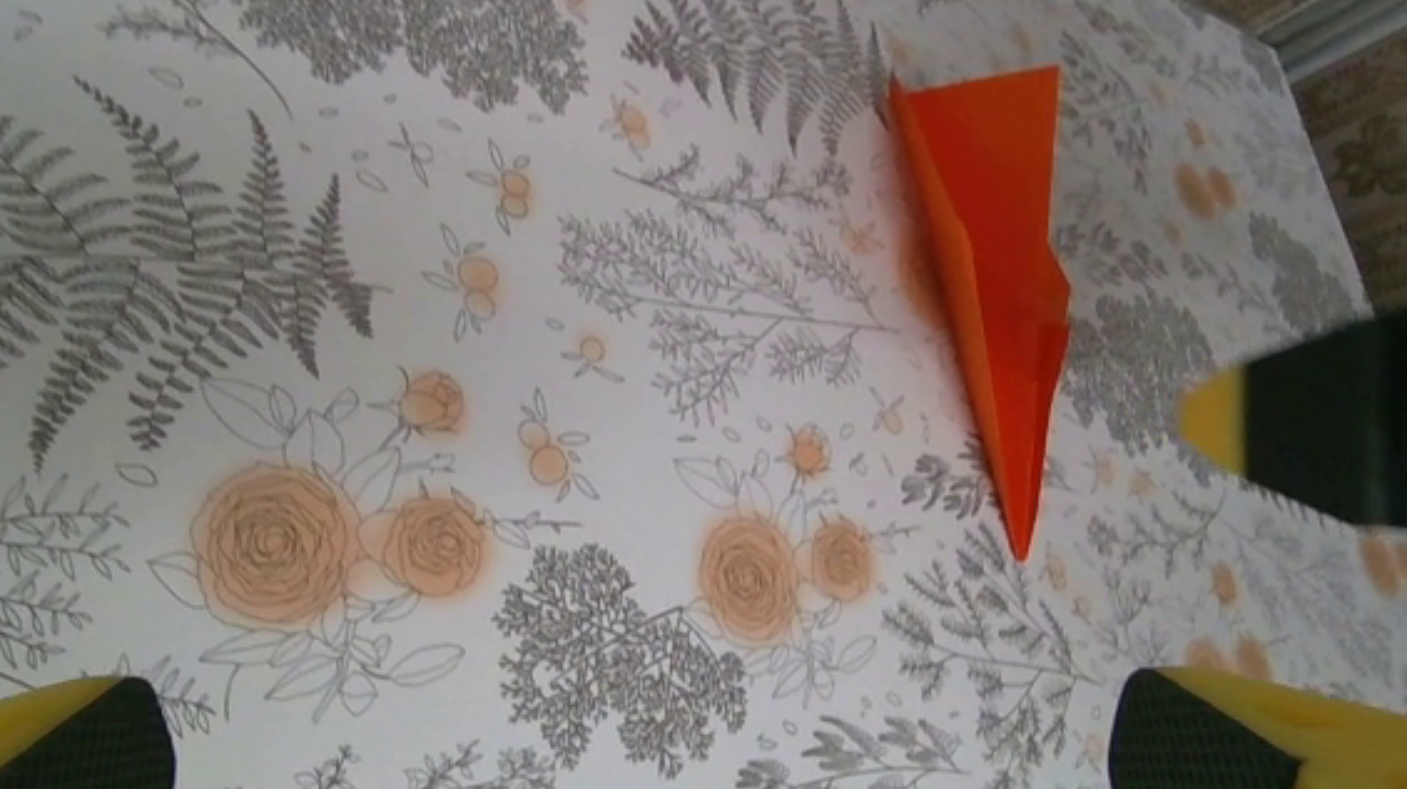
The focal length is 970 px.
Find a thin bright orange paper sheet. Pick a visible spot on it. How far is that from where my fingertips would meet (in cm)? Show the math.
Where the fingertips would meet: pixel (637, 717), depth ≈ 9.4 cm
Thin bright orange paper sheet: pixel (977, 138), depth ≈ 41.3 cm
Forward = object depth - fingertip depth = 41.3 - 9.4 = 31.9 cm
Right of the fingertips ≈ 15.1 cm
Down from the fingertips ≈ -13.0 cm
Distance = √(forward² + right² + down²) = √(31.9² + 15.1² + (-13.0)²) = 37.6 cm
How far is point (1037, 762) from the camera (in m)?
0.353
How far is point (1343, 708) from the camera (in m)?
0.079
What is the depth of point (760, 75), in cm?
39.8
